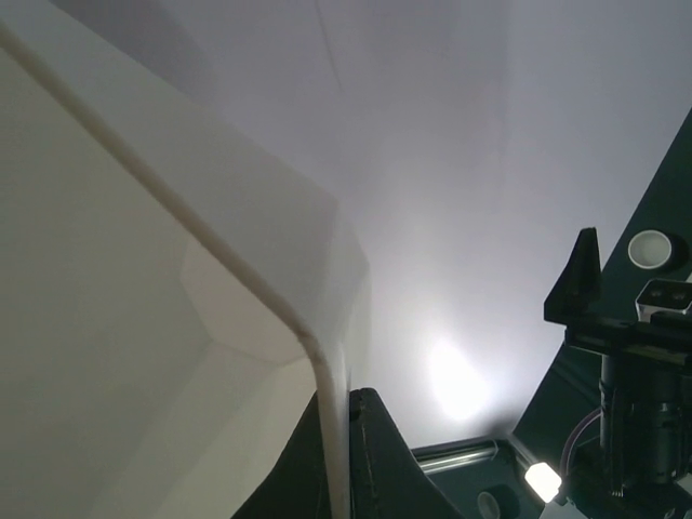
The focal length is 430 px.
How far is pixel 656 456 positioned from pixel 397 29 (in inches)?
17.40

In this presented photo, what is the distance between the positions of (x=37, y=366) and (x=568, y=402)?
2.47m

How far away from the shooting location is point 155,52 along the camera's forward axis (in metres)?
0.34

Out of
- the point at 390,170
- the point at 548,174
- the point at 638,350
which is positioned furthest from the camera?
the point at 548,174

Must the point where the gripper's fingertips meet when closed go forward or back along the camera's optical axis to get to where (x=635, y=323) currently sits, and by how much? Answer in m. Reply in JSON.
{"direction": "forward", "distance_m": 0.252}

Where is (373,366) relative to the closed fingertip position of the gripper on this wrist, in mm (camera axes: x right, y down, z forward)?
(42, 117, 534)

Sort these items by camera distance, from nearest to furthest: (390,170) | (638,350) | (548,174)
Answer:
1. (638,350)
2. (390,170)
3. (548,174)

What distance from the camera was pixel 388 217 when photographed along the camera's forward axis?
50.7cm

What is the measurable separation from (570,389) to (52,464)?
8.058 feet

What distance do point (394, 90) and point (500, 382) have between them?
598mm

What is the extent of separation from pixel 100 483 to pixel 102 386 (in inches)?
1.82

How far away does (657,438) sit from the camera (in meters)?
0.34

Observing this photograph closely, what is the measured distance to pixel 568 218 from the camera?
0.64m

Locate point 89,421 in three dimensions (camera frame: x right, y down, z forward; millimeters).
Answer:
(-128, 79, 210)

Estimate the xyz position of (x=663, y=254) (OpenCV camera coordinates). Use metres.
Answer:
(1.274, -0.038, 1.676)

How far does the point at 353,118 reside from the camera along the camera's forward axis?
432mm

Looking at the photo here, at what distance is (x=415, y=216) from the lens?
20.56 inches

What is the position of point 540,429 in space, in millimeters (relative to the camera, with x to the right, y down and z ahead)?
(1087, 921, 2337)

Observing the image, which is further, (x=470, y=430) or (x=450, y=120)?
(x=470, y=430)

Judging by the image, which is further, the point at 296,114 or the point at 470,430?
the point at 470,430

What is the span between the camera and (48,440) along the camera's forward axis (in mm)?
199

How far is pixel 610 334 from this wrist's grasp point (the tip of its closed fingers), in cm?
33.2

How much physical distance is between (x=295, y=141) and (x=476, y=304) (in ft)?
1.29

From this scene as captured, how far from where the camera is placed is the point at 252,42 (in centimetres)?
36.5

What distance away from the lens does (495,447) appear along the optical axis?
894 mm

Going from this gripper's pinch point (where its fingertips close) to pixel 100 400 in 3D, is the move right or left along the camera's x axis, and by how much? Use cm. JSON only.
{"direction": "left", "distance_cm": 12.7}

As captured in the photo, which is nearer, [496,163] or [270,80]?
[270,80]
